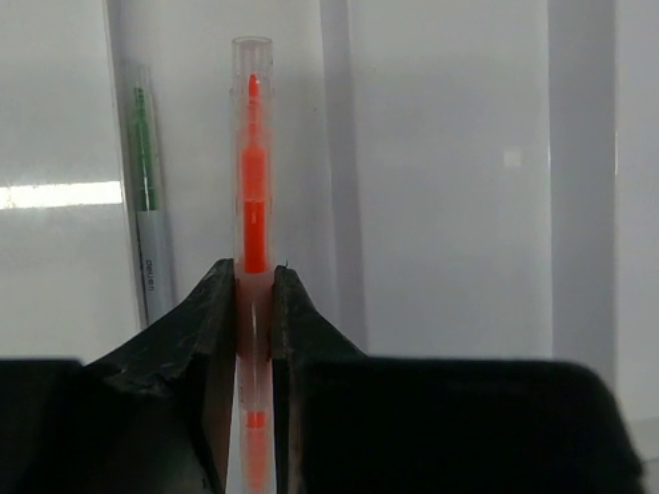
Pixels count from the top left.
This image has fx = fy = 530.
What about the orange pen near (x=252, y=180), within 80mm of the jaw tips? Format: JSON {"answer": true}
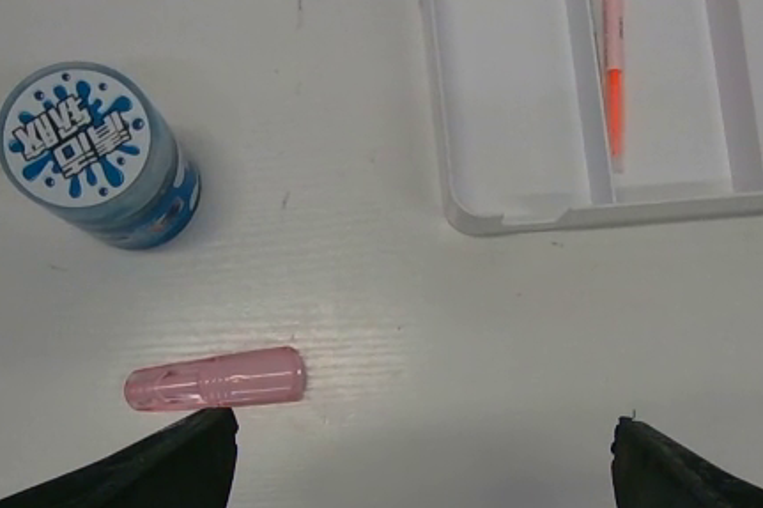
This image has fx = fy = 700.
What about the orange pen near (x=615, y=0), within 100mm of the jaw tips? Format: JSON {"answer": false}
